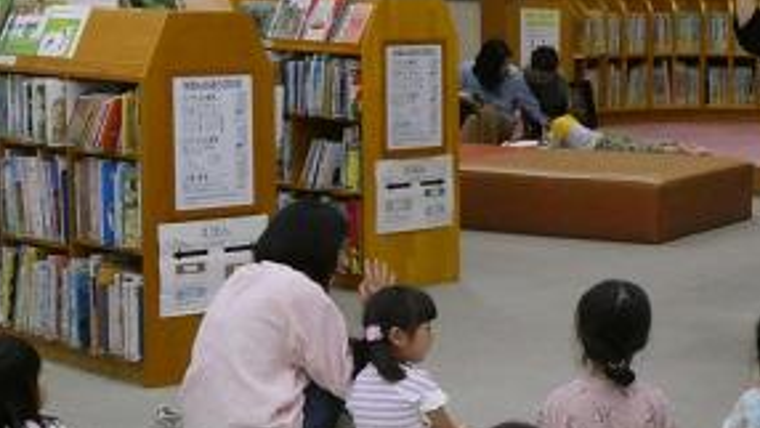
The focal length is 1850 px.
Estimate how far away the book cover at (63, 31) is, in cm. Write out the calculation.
Edge pixels: (70, 3), (55, 57)
Actual size ≈ 20.3 cm
Size in pixels = √((70 - 55)² + (57 - 3)²) = 56 px
Distance = focal length · actual size / size in pixels = 1850 · 20.3 / 56 = 670.6 cm
